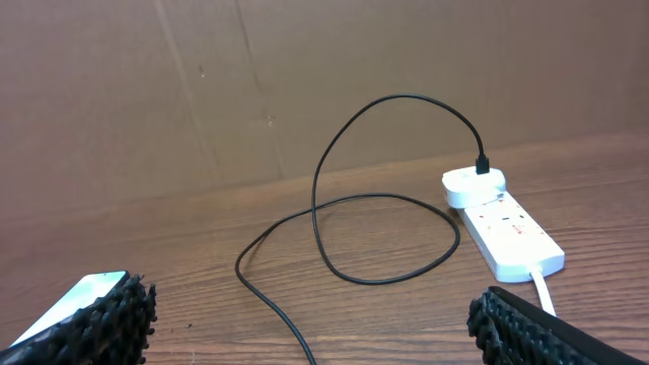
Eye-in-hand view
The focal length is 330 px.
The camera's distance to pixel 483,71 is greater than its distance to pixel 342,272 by 6.4 inches.
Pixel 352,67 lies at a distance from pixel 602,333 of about 18.4 inches.
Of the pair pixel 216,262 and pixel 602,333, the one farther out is pixel 216,262.
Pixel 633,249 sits 12.3 inches from the camera.
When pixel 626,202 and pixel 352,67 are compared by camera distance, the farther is pixel 352,67.
